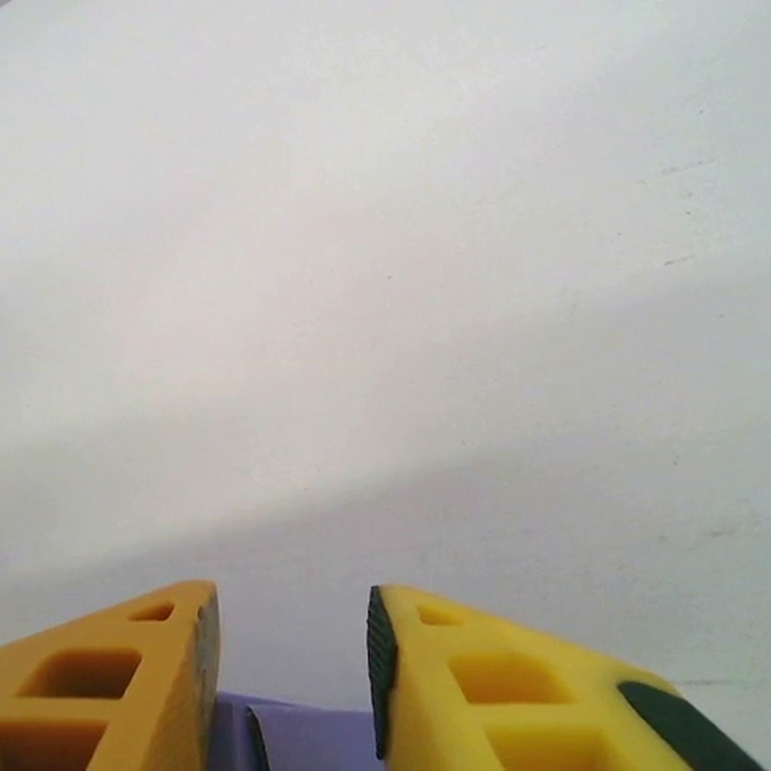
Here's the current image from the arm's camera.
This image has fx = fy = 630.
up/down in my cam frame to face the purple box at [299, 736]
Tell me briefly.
Nudge it down.

